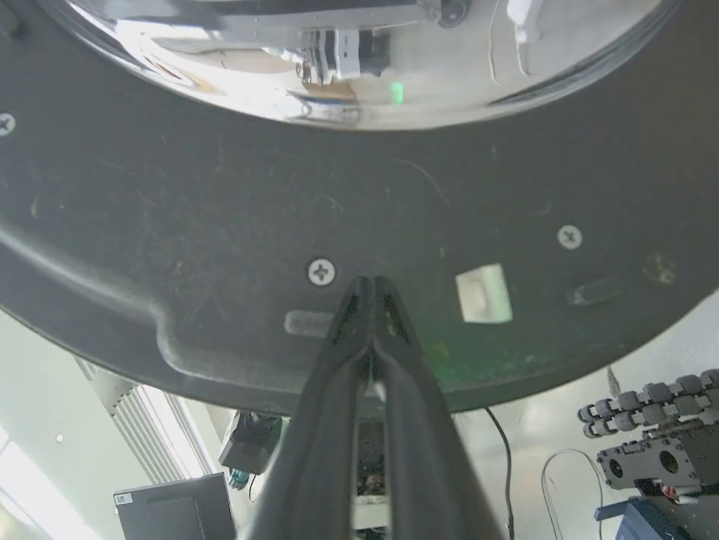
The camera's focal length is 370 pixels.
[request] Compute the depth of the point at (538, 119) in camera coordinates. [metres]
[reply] Around 0.151 metres.
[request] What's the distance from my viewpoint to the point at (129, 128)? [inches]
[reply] Around 5.6 inches.
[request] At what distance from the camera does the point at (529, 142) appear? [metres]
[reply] Around 0.149 metres.
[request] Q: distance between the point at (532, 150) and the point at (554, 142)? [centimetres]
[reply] Around 1.0 centimetres.
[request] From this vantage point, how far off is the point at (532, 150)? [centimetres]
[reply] Around 14.9 centimetres.
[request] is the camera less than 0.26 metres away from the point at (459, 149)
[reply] Yes.
